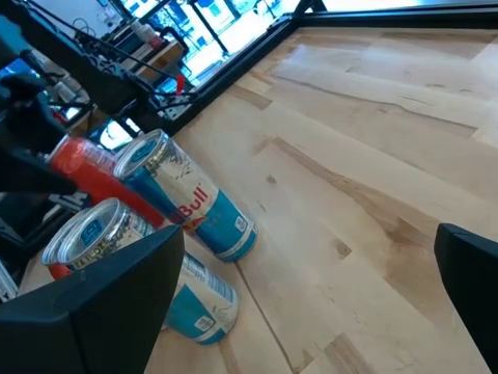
Order the blue-tab can near 203,311 and the red can near 83,161 by distance to the camera: which is closest?
The blue-tab can

Depth reading at the silver can near 111,228 in centimetres?
About 20.9 cm

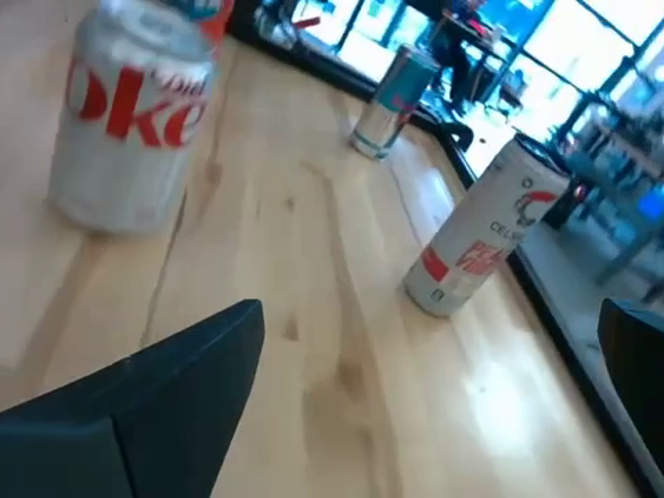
Order the Diet Coke can near 143,67 and the silver can near 414,68 by distance to the camera: which is closest?
The Diet Coke can

